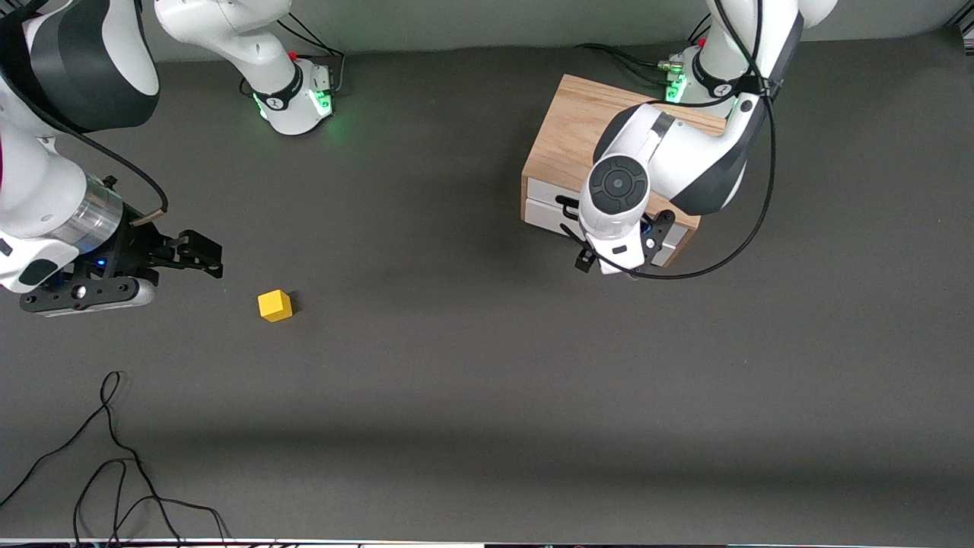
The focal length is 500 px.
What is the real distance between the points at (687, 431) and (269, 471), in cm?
82.9
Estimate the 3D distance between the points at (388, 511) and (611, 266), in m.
0.64
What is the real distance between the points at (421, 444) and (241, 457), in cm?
36.2
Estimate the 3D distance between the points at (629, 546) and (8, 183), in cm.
101.2
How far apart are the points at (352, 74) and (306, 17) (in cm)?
16.8
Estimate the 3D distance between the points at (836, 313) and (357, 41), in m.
1.33
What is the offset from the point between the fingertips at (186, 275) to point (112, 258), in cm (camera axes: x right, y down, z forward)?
1.0, -1.9, -14.7
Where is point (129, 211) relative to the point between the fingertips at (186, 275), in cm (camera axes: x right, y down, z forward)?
2.3, -7.1, -14.0
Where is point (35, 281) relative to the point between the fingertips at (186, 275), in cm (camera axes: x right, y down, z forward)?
-2.8, 0.5, -19.7
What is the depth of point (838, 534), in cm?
90.5
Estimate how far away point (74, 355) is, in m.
1.09
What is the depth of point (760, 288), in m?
1.07
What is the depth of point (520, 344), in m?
1.06
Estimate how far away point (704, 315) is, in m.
1.06
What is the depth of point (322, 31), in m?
1.30
